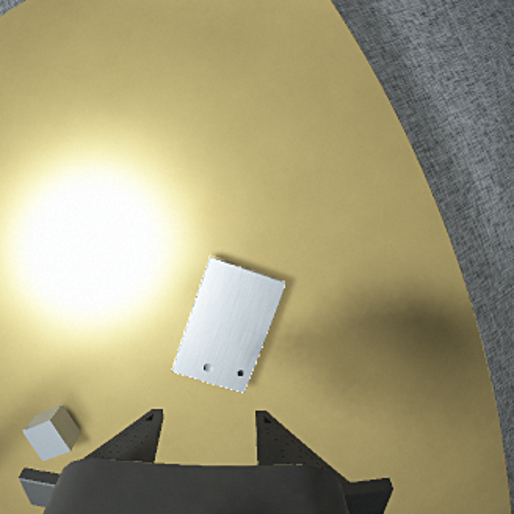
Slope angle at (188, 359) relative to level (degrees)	0 deg
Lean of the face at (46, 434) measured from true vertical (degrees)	89 deg
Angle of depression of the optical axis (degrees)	81 deg
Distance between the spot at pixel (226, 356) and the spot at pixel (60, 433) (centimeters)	15 centimetres
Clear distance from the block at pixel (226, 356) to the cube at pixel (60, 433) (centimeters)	11 centimetres
